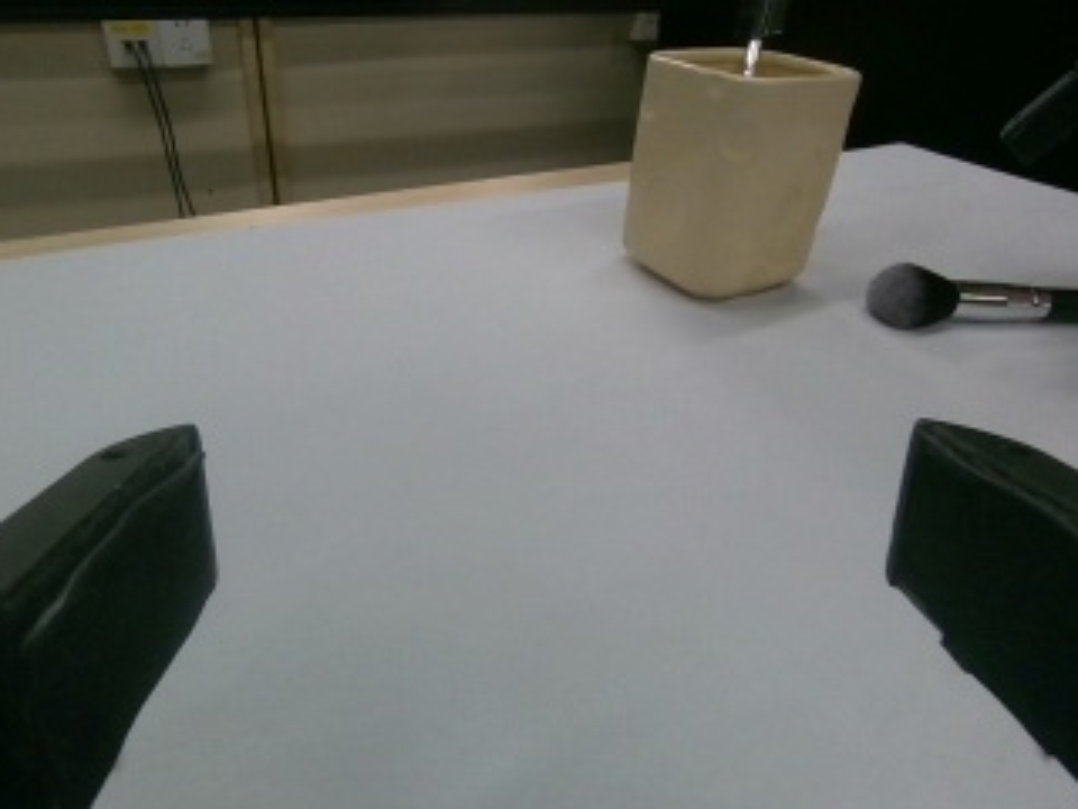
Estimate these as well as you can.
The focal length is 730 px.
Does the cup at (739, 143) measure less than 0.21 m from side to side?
yes
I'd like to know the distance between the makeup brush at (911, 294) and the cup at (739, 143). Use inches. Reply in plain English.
As the crow flies, the makeup brush at (911, 294) to the cup at (739, 143) is 4.6 in.
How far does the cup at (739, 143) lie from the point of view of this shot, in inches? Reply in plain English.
The depth of the cup at (739, 143) is 12.9 in.
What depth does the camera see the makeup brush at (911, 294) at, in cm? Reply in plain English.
The makeup brush at (911, 294) is at a depth of 35.3 cm.
